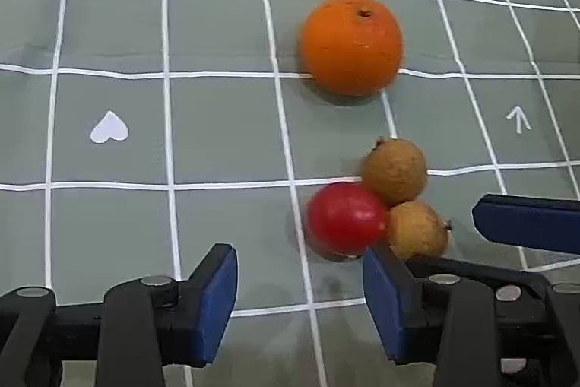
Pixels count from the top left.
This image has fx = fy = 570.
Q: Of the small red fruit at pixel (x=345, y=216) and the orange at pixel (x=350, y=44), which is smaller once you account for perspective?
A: the small red fruit
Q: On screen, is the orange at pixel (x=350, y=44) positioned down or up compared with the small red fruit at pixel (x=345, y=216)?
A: up
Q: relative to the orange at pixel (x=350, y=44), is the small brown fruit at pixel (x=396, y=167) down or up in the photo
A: down
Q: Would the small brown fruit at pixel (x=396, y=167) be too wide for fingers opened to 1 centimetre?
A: yes
